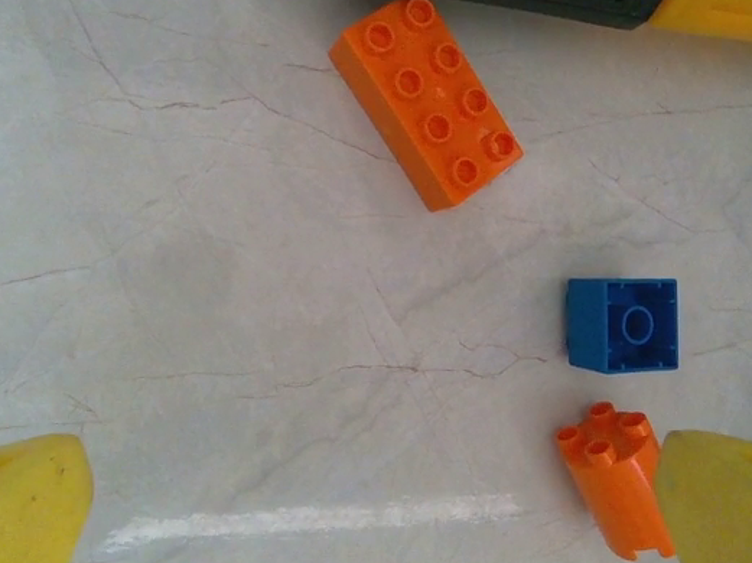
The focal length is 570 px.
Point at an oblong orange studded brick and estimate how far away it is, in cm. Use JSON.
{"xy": [426, 103], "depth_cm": 17.5}
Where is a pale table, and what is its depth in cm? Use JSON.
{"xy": [132, 189], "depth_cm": 16.6}
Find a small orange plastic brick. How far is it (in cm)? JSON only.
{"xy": [614, 477], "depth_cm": 18.2}
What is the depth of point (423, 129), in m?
0.17
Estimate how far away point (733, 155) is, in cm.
23.9
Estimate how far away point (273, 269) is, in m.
0.18
